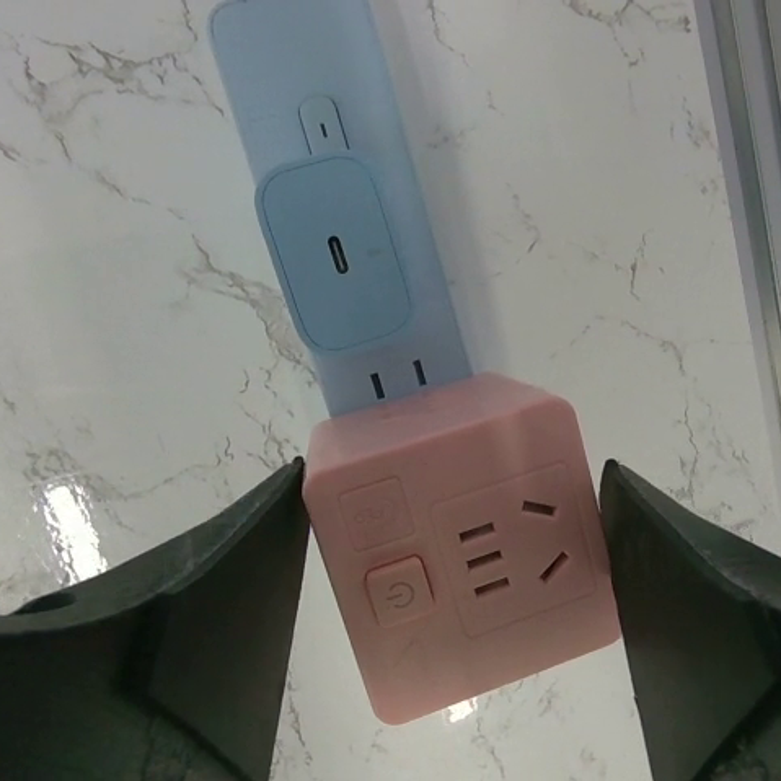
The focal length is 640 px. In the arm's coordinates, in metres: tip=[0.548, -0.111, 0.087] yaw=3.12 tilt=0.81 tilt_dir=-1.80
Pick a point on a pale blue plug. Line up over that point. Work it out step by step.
Pale blue plug: pixel (343, 216)
Going straight down, the gripper lands at: (456, 481)
Gap right in the image ≈ -0.025 m
Gap up in the image ≈ 0.060 m
Image right, in the arm's axes = (cos(yaw), sin(yaw)) = (cos(3.12), sin(3.12)) = (-1.000, 0.022)
Image up, in the arm's axes = (-sin(yaw), cos(yaw)) = (-0.022, -1.000)
Move = gap right × image right + gap up × image up = -0.025 × (-1.000, 0.022) + 0.060 × (-0.022, -1.000) = (0.024, -0.061) m
Goal = tip + move = (0.548, -0.111) + (0.024, -0.061) = (0.572, -0.172) m
Distance to move = √(0.024² + (-0.061)²) = 0.066 m
Lined up to begin with (within 0.02 m)? 0.066 ≥ 0.02, so no
